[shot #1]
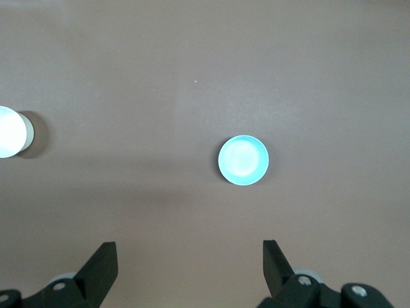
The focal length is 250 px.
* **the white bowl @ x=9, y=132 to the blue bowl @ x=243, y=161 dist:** 56.3 cm
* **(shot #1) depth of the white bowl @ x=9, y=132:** 58.2 cm
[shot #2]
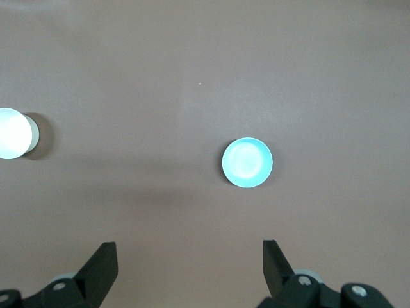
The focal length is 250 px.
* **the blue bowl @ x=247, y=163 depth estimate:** 61.9 cm
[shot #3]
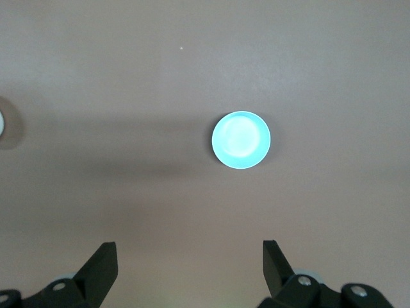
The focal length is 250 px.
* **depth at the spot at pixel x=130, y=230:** 60.4 cm
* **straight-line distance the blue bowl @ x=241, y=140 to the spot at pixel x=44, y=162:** 45.2 cm
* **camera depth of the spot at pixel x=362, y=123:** 52.9 cm
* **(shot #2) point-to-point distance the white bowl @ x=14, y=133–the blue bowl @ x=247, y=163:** 56.6 cm
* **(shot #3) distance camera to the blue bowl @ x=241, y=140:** 54.1 cm
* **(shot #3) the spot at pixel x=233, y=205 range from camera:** 58.2 cm
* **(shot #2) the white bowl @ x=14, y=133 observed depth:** 58.8 cm
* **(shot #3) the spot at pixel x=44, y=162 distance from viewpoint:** 56.7 cm
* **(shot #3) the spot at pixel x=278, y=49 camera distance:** 49.8 cm
